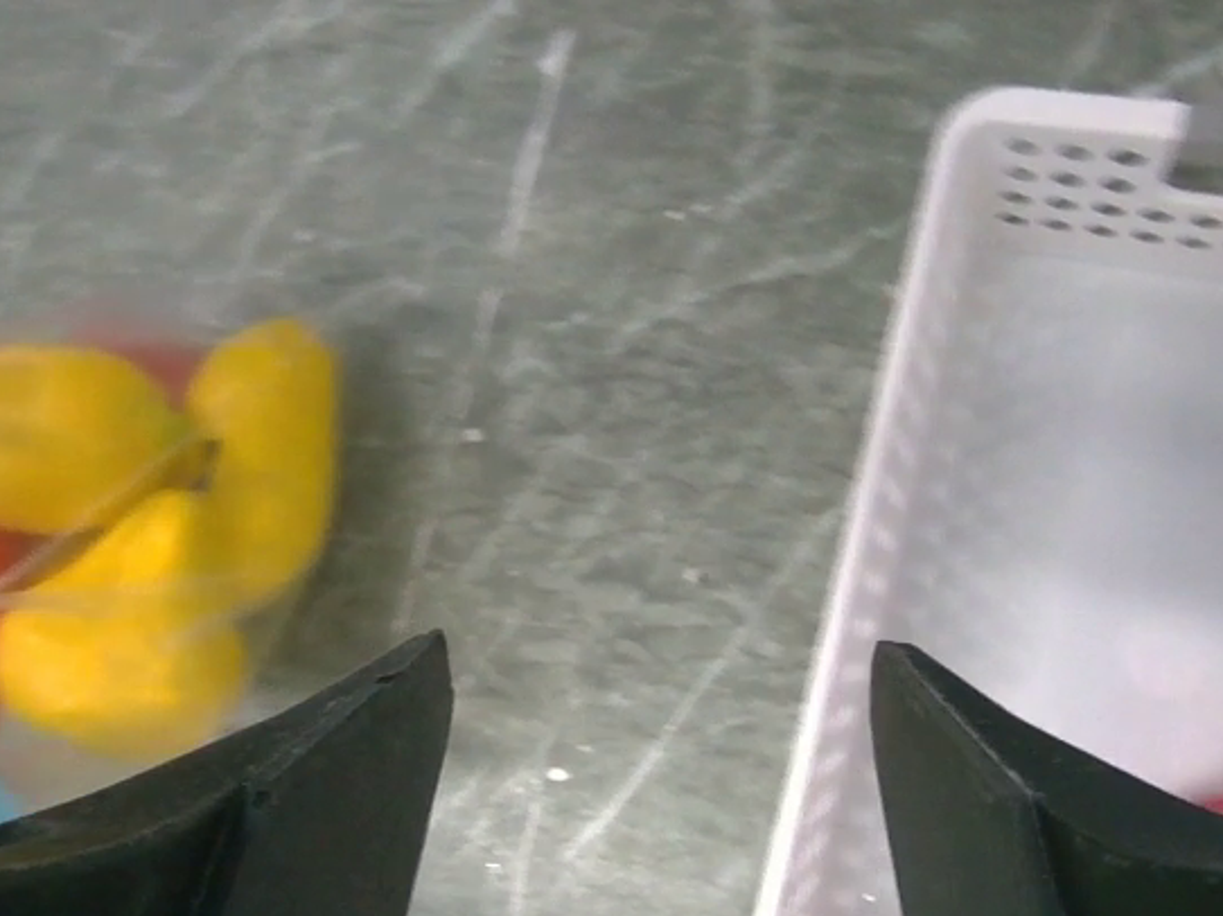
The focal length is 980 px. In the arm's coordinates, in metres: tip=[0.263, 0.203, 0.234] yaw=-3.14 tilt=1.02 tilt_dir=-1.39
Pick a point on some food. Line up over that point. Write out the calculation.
Food: at (46, 429)
Where the gripper would land: (818, 657)
Offset right in the picture ~ -0.241 m
Offset up in the picture ~ 0.072 m
Picture right, in the arm's axes = (cos(yaw), sin(yaw)) = (cos(-3.14), sin(-3.14)) = (-1.000, -0.002)
Picture up, in the arm's axes = (-sin(yaw), cos(yaw)) = (0.002, -1.000)
Move = offset right * picture right + offset up * picture up = -0.241 * (-1.000, -0.002) + 0.072 * (0.002, -1.000) = (0.241, -0.072) m
Target = tip + move = (0.263, 0.203) + (0.241, -0.072) = (0.504, 0.131) m
Length of the move = sqrt(0.241**2 + (-0.072)**2) = 0.252 m
Lined up before the move (within 0.02 m)? 0.252 >= 0.02, so no
